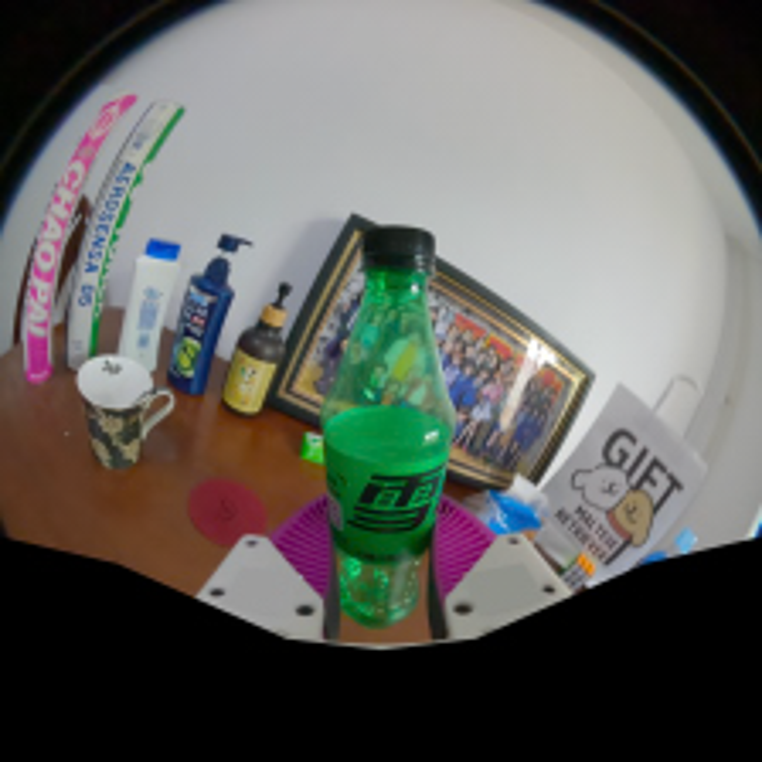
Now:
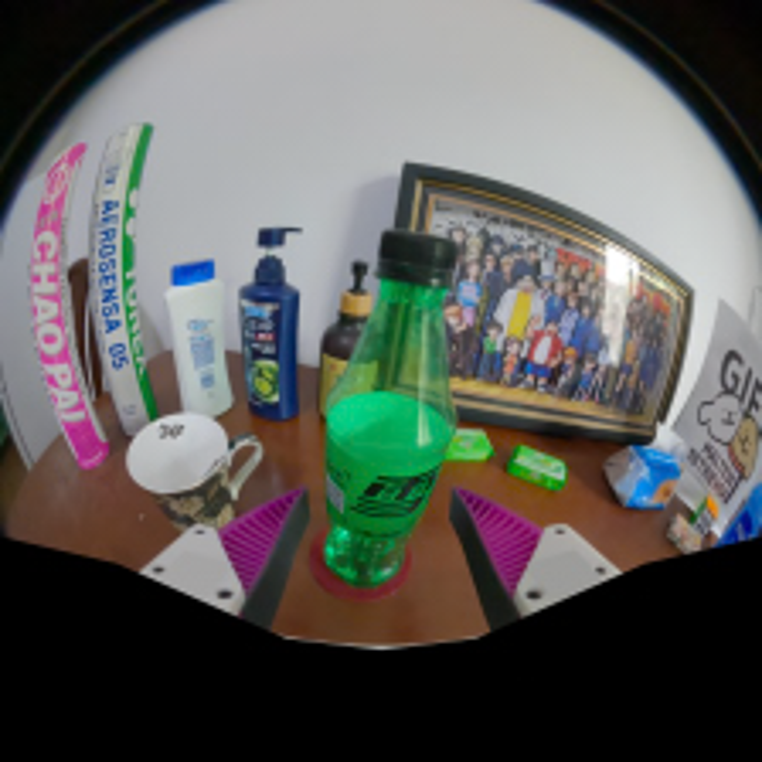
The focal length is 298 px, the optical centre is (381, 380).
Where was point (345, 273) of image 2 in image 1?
[272, 290]
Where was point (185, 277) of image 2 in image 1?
[156, 251]
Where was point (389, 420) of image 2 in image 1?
moved
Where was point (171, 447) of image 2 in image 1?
[108, 380]
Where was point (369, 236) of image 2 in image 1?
[300, 266]
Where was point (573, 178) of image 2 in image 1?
[497, 257]
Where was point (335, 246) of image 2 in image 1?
[274, 264]
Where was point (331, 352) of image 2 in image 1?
[245, 349]
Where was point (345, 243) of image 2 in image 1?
[279, 266]
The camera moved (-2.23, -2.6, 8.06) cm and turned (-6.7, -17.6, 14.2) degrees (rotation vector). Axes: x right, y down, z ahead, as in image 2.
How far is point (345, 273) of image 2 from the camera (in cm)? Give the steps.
Same point in image 1: (272, 290)
Lens distortion: too large to triangulate
Depth by eye ≈ 45.6 cm
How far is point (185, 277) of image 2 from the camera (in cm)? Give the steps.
Same point in image 1: (156, 251)
Lens distortion: too large to triangulate
Depth by eye ≈ 26.5 cm
